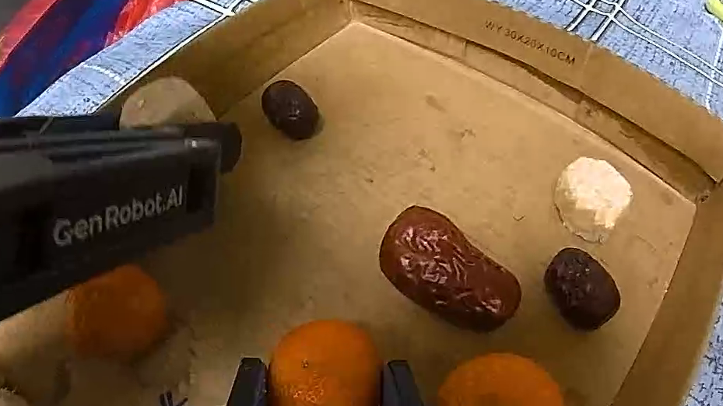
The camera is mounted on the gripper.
1. open gripper how much for the dark fruit at (289, 106), in millimetres? A rough figure will do. Return JSON.
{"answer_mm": 19}
2. From where this photo was taken, how far away is the small round orange mandarin at (505, 400), in millimetres? A rough figure will do. Return JSON.
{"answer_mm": 108}
